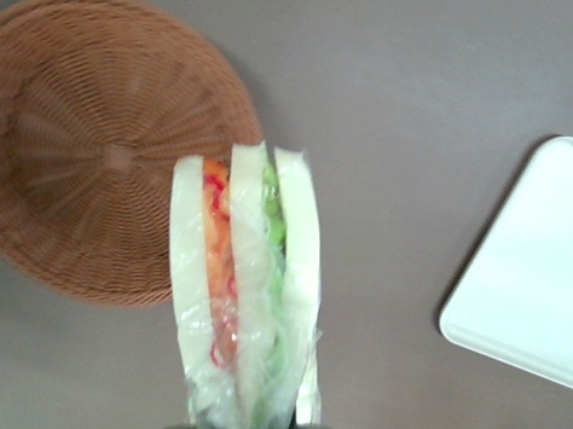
The distance from the camera to the spot at (106, 265) is 50.6 centimeters.
The range from the camera to the spot at (331, 274) is 53.1 centimeters.
A string stretched from the spot at (106, 265) to the spot at (323, 88) would measure 29.1 centimeters.
The z-distance from the camera to the spot at (515, 338) is 54.6 centimeters.
The distance from the spot at (475, 262) to the spot at (515, 338) is 11.8 centimeters.
